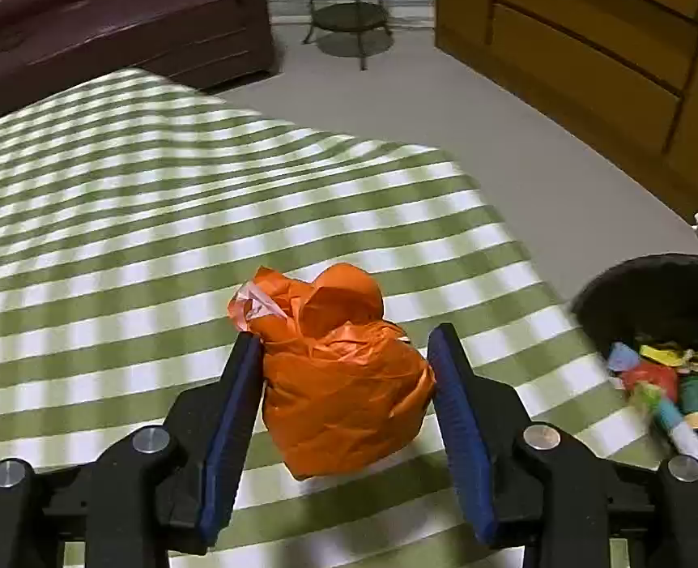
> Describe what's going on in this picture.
A gripper has its two jaws on either side of a crumpled orange bundle above a green and white checked cloth. To the right is a dark container with colourful items in it. Behind the cloth are a grey floor, a small dark round stand, brown wooden furniture and a dark reddish piece of furniture.
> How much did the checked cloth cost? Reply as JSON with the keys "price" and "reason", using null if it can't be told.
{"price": null, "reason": "The photo doesn't show what the cloth cost."}
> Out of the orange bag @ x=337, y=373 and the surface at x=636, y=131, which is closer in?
the orange bag @ x=337, y=373
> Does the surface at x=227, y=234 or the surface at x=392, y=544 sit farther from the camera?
the surface at x=227, y=234
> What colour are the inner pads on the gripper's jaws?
The inner pads are dark blue.
